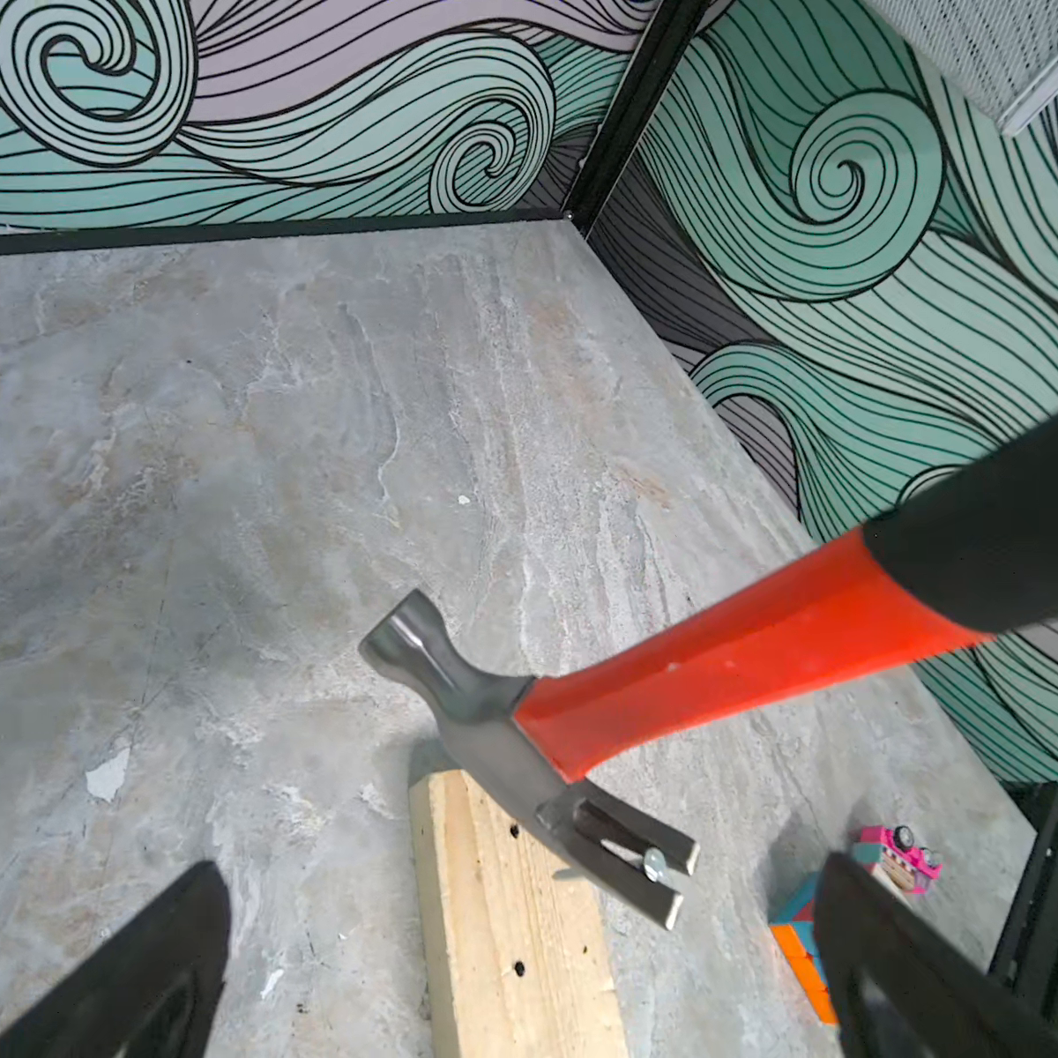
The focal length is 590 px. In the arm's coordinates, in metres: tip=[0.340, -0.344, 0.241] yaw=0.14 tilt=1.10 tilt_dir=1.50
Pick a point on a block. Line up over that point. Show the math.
Block: pixel (511, 945)
Spot straight below the gripper: (328, 935)
Offset right in the picture ≈ 0.076 m
Offset up in the picture ≈ -0.005 m
Picture right, in the arm's axes = (cos(yaw), sin(yaw)) = (cos(0.14), sin(0.14)) = (0.990, 0.140)
Picture up, in the arm's axes = (-sin(yaw), cos(yaw)) = (-0.140, 0.990)
Move = offset right × picture right + offset up × picture up = 0.076 × (0.990, 0.140) + (-0.005) × (-0.140, 0.990) = (0.076, 0.006) m
Target = tip + move = (0.340, -0.344) + (0.076, 0.006) = (0.416, -0.338) m
Distance to move = √(0.076² + 0.006²) = 0.076 m
Lined up to begin with (within 0.02 m)? 0.076 ≥ 0.02, so no
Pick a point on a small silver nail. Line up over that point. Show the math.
Small silver nail: pixel (652, 861)
Spot straight below the gripper: (328, 935)
Offset right in the picture ≈ 0.062 m
Offset up in the picture ≈ 0.010 m
Picture right, in the arm's axes = (cos(yaw), sin(yaw)) = (cos(0.14), sin(0.14)) = (0.990, 0.140)
Picture up, in the arm's axes = (-sin(yaw), cos(yaw)) = (-0.140, 0.990)
Move = offset right × picture right + offset up × picture up = 0.062 × (0.990, 0.140) + 0.010 × (-0.140, 0.990) = (0.060, 0.019) m
Target = tip + move = (0.340, -0.344) + (0.060, 0.019) = (0.400, -0.325) m
Distance to move = √(0.060² + 0.019²) = 0.063 m
Lined up to begin with (within 0.02 m)? 0.063 ≥ 0.02, so no
